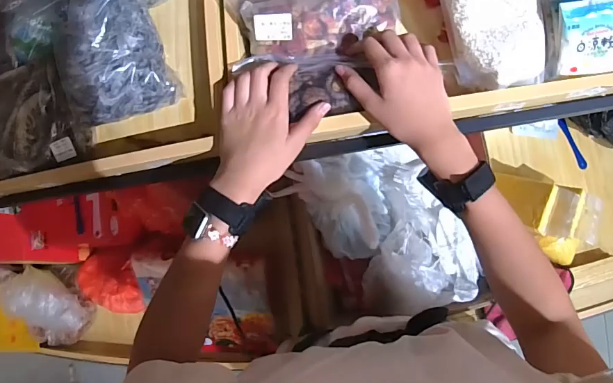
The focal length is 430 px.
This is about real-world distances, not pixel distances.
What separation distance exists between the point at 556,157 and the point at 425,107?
58.1cm

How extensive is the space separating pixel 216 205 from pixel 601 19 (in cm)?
45.3

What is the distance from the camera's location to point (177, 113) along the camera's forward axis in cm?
53.5

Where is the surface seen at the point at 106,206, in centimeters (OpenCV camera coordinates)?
(-40.2, 3.9, 79.2)

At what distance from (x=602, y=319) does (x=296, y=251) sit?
1.18 m

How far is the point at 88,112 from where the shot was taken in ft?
1.66

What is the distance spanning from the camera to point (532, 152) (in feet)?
2.64

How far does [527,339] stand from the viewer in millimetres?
360

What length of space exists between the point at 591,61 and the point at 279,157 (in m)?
0.37

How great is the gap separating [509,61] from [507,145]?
464mm

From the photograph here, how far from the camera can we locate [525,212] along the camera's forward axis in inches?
27.74

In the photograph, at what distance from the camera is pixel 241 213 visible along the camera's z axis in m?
0.42

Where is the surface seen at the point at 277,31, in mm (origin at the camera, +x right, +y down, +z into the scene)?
(-33, -171, 437)

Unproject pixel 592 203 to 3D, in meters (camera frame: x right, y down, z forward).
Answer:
(0.535, 0.038, 0.672)

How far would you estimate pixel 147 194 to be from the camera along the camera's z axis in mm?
792

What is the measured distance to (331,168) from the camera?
2.111 ft

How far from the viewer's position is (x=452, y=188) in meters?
0.38
